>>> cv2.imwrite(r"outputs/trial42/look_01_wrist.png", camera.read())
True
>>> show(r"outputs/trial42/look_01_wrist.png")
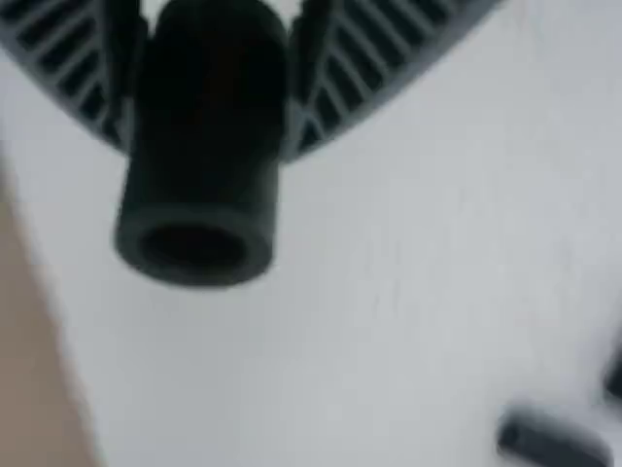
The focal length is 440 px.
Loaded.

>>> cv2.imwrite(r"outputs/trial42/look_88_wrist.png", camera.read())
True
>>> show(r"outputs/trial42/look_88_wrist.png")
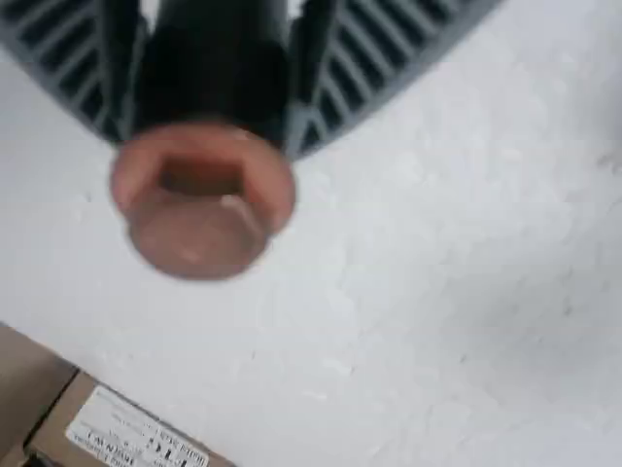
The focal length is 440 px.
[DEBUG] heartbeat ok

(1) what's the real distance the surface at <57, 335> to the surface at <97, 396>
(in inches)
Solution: Roughly 1.9 in in a straight line.
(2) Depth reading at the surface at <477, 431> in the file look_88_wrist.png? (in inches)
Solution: Close to 9.3 in.
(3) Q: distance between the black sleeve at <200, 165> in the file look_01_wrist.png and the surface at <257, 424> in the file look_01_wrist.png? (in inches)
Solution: Roughly 9.1 in.
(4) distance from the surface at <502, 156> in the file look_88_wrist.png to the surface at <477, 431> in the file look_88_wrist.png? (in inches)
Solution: Estimated: 6.9 in.
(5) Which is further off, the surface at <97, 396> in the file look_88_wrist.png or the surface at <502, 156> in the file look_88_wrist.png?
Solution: I'd go with the surface at <502, 156> in the file look_88_wrist.png.
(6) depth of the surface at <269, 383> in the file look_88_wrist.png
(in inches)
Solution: Approximately 9.9 in.
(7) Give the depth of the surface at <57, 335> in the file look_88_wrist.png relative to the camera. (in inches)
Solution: Depth: 10.8 in.
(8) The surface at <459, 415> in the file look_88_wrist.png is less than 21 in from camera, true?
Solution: Yep.
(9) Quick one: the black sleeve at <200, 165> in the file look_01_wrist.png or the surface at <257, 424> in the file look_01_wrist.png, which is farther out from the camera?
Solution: The surface at <257, 424> in the file look_01_wrist.png is the farther one.
